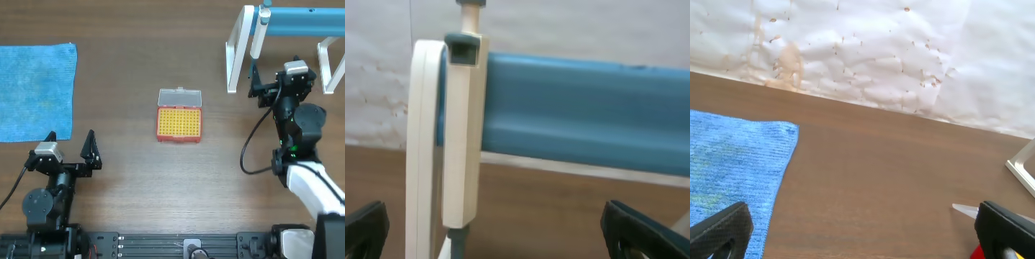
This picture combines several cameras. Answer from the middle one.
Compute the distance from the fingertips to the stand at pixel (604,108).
10.9 centimetres
